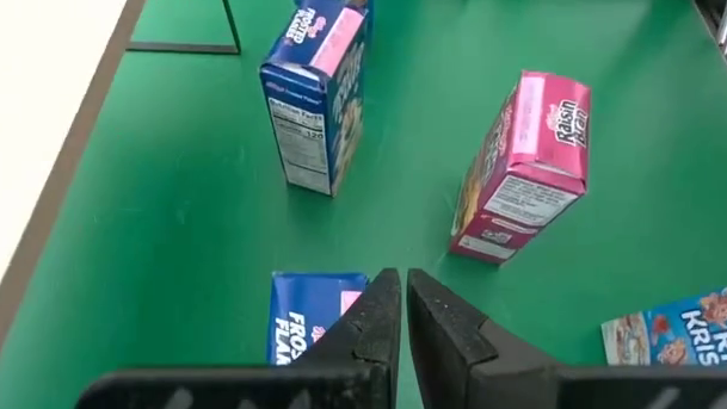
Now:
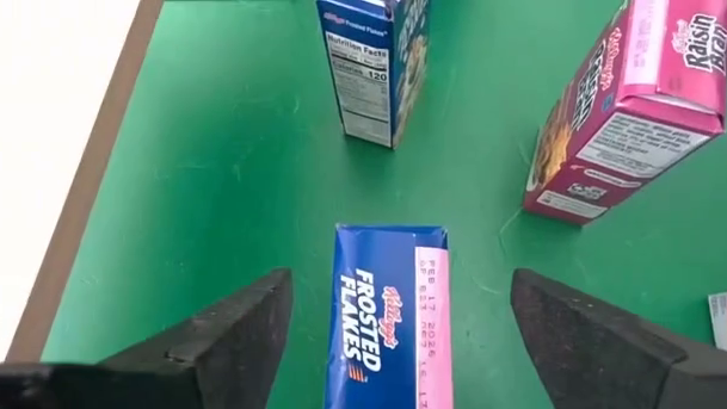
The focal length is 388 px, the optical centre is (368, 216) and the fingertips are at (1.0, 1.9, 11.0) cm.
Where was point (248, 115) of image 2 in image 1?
[194, 162]
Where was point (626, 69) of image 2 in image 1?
[514, 141]
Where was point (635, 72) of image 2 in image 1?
[521, 143]
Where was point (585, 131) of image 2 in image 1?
[489, 188]
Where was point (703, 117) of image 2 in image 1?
[571, 180]
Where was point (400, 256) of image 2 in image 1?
[328, 300]
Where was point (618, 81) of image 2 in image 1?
[509, 150]
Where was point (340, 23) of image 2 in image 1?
[281, 91]
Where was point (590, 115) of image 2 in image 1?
[492, 174]
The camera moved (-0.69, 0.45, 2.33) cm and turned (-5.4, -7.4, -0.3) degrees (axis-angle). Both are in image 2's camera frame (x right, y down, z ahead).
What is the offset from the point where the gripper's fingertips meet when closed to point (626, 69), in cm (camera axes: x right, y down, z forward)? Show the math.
Same point in image 1: (514, 141)
Lens distortion: small
Without the rotation = (514, 141) rotated by (5.4, 7.4, 0.3) degrees = (579, 97)
Shift in x = 579 − 626 = -47 px
Pixels from centre = 579 − 368 = 211 px
Depth = (focal length × move right − pixels from centre × move ahead) ÷ shift = (388 × (-0.69) − 211 × 2.33) ÷ (-47) = (-267.72 − 491.63) ÷ (-47) = -759.35 ÷ (-47) = 16.2 cm
Right of the camera = (x − centre x) × depth ÷ focal length = (626 − 368) × 16.2 ÷ 388 = 10.8 cm
Down from the camera = (y − centre y) × depth ÷ focal length = (69 − 216) × 16.2 ÷ 388 = -6.1 cm
Offset = (right, down, depth) − fingertips = (10.8, -6.1, 16.2) − (1.0, 1.9, 11.0) = (9.8, -8.0, 5.2) cm
Would closing now pinch that exact spot? no
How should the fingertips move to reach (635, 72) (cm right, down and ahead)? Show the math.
Same point in image 1: (521, 143)
Lens distortion: small
Without the rotation = (521, 143) rotated by (5.4, 7.4, 0.3) degrees = (587, 99)
Shift in x = 587 − 635 = -48 px
Pixels from centre = 587 − 368 = 219 px
Depth = (focal length × move right − pixels from centre × move ahead) ÷ shift = (388 × (-0.69) − 219 × 2.33) ÷ (-48) = (-267.72 − 510.27) ÷ (-48) = -777.99 ÷ (-48) = 16.2 cm
Right of the camera ≈ 11.3 cm
Down from the camera ≈ -6.1 cm
Offset = (right, down, depth) − fingertips = (11.3, -6.1, 16.2) − (1.0, 1.9, 11.0) = (10.3, -8.0, 5.2) cm
Would closing now pinch that exact spot? no
